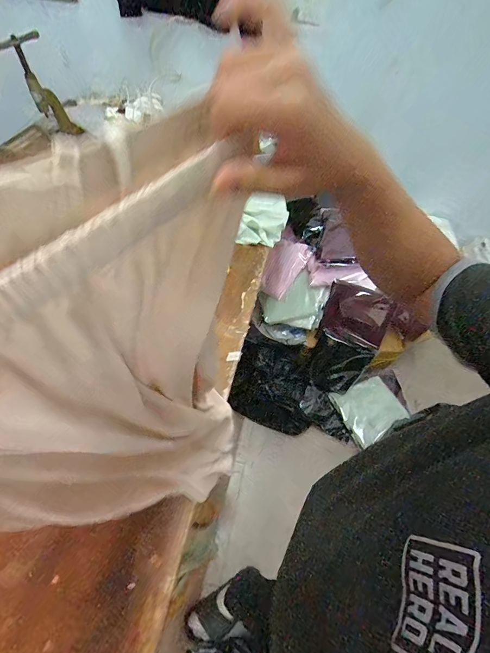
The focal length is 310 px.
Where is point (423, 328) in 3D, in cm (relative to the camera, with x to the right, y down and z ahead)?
(70.8, 0.8, 124.3)

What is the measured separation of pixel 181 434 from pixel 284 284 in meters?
1.02

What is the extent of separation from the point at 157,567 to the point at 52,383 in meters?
0.51

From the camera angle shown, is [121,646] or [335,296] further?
[335,296]

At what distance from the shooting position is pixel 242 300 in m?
0.90

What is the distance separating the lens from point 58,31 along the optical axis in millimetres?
1331

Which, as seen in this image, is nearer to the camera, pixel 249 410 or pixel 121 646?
pixel 121 646

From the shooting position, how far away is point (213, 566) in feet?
3.44

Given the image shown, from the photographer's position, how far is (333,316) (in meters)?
1.34

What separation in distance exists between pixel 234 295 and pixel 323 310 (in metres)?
0.55

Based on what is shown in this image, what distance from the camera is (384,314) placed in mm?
1252

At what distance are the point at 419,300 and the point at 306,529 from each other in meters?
0.96

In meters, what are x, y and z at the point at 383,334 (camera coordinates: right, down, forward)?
(0.574, 0.033, 1.305)

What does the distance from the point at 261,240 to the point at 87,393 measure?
85.9 centimetres

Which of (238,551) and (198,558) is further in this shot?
(238,551)

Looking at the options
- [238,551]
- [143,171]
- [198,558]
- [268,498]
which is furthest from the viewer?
[268,498]

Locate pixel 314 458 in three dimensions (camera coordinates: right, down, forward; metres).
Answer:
(0.308, 0.586, 1.399)

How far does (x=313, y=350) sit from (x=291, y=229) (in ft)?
1.79

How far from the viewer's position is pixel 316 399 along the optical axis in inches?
56.16

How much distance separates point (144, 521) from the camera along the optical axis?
566mm

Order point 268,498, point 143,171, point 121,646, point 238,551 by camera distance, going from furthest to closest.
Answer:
point 268,498
point 238,551
point 121,646
point 143,171

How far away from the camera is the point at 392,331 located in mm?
1292

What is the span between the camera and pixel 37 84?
1.12 m
